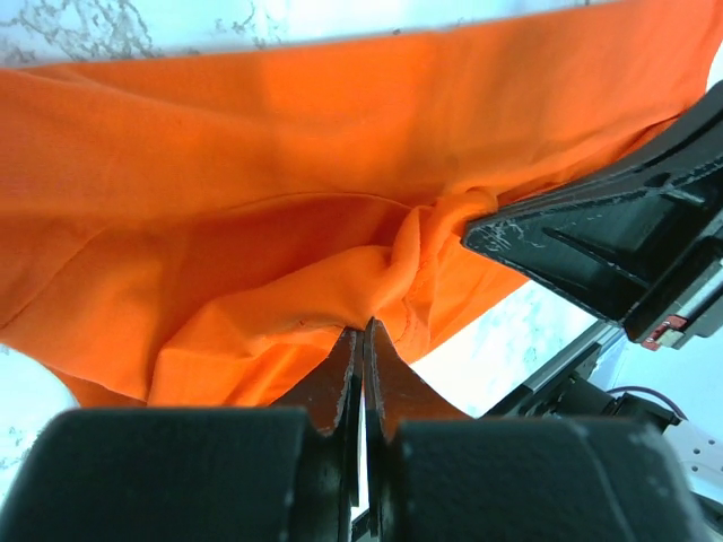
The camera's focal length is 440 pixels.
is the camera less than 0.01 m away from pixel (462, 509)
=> No
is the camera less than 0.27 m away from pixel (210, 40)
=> Yes
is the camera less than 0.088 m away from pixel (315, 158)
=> No
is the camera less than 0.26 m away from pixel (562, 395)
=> No
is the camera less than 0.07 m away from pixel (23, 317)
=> No
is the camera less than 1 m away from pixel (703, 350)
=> Yes
